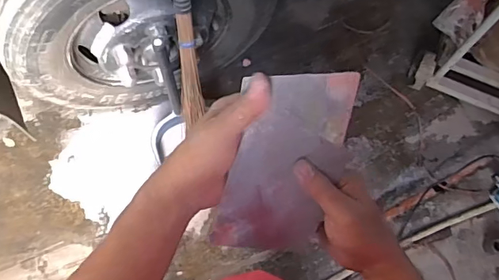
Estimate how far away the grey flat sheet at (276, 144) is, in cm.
41.0
